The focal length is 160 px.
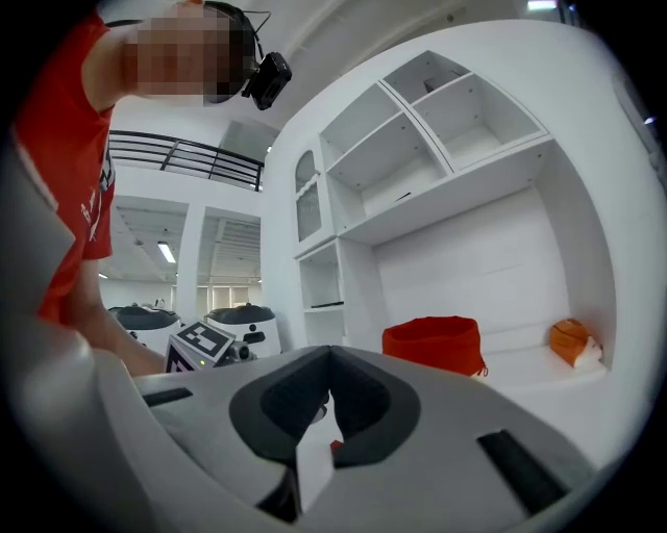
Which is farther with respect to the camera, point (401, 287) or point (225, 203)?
point (225, 203)

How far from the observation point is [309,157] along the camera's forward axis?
2.336ft

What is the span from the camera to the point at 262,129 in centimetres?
248.4

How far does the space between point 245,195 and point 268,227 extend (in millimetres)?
733

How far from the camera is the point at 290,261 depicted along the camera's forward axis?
1265 mm

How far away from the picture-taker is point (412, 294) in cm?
55.1

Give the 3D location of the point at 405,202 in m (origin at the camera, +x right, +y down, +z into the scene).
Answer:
(0.184, -0.161, 0.369)

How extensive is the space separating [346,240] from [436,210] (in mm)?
314

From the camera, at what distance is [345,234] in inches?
20.87

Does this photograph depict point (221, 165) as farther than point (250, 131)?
No

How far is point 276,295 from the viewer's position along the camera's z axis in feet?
4.732

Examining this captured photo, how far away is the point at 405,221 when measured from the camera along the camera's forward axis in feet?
1.536

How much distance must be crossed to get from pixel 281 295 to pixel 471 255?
134.3cm

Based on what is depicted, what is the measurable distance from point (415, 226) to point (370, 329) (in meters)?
0.400

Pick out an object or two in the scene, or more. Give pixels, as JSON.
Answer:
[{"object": "red short-sleeved shirt", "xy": [65, 155]}, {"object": "black head strap", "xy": [242, 22]}]

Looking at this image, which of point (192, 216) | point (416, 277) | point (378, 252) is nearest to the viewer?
point (416, 277)

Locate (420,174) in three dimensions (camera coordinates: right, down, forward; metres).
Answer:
(0.342, -0.360, 0.530)

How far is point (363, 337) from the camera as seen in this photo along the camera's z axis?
0.497 meters
